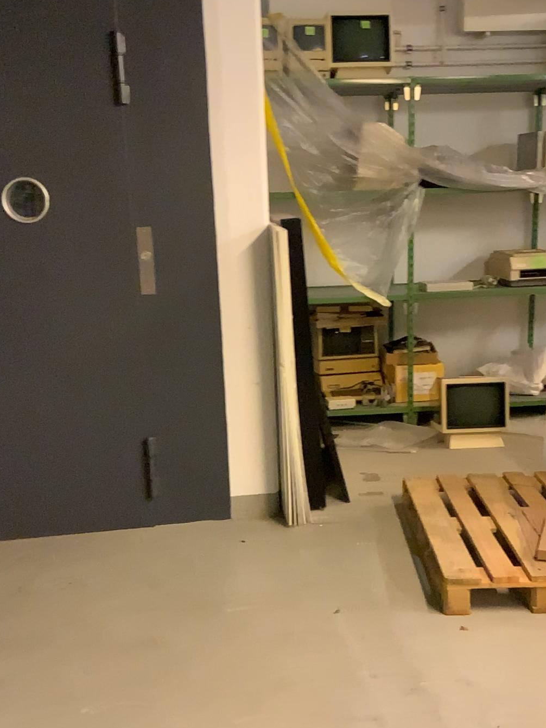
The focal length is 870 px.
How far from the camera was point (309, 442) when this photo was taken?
4.26 meters

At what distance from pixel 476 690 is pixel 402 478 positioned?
1.78 metres

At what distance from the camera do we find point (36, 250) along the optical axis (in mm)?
3883

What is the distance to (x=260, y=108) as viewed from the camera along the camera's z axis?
390 cm

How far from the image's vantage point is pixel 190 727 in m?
2.55

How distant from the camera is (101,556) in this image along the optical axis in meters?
3.86

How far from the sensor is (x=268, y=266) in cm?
402

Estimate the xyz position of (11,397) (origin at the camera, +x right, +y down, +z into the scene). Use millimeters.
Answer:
(-1189, 153, 3999)

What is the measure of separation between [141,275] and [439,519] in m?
1.71

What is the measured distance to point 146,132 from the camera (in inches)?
151

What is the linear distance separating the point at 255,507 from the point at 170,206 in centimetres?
151

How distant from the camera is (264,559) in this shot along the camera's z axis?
3745mm

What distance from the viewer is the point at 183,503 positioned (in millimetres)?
4186

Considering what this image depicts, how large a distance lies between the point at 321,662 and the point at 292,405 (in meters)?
1.48

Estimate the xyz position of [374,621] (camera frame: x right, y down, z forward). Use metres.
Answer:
(0.37, 0.94, 3.13)

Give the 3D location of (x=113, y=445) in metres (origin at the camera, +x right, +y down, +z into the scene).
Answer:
(-0.75, 0.39, 4.09)

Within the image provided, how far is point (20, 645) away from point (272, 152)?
2325mm

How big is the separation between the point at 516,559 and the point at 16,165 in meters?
2.65
